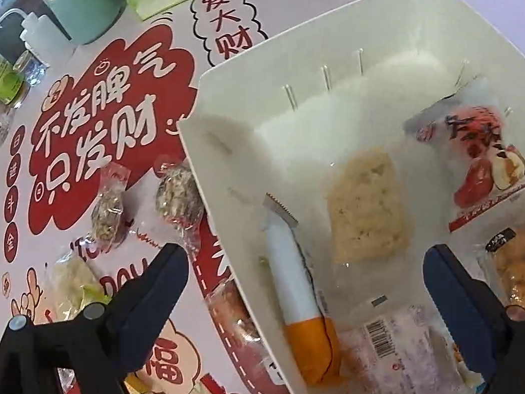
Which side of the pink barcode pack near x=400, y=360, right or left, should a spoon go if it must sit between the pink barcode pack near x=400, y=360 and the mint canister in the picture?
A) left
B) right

A)

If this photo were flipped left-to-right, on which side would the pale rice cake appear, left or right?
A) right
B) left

B)

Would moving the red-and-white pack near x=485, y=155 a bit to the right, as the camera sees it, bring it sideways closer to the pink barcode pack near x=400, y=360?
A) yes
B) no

B)

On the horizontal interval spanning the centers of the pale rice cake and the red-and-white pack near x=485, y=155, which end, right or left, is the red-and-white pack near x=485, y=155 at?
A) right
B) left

A)

